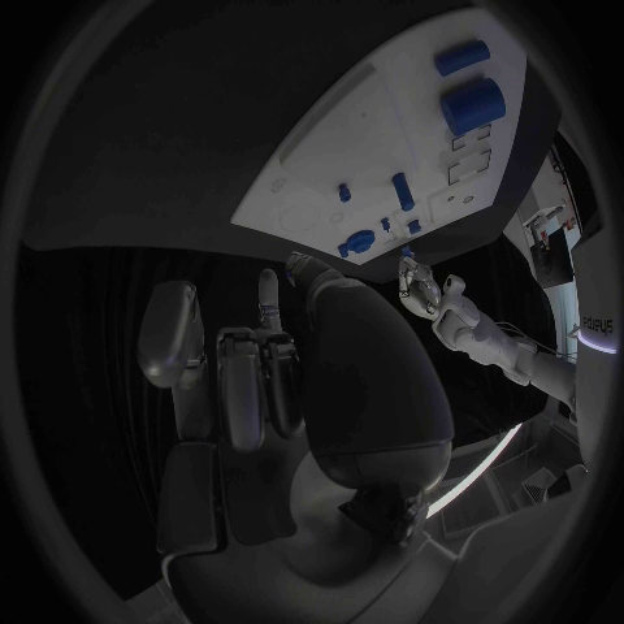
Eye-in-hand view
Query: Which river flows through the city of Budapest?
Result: The Danube
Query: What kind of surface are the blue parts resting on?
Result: A pale, flat board or tabletop
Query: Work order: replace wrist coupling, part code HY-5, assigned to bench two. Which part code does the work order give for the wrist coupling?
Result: The part code for the wrist coupling is HY-5.
Query: I'd like the distance from the camera to the board at column 364, row 144. Report lengths in millimeters. Roughly is fine. Return JSON.
Result: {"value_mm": 134}
Query: Is point column 446, row 241 nearer than 200 mm to the camera or not? Return JSON.
Result: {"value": false}
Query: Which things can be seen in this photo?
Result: There are several blue parts on a pale board, a dark robot hand up close, a light-coloured robot arm and hand, dark curtains and a bright strip of light.
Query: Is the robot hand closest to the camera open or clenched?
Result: Open
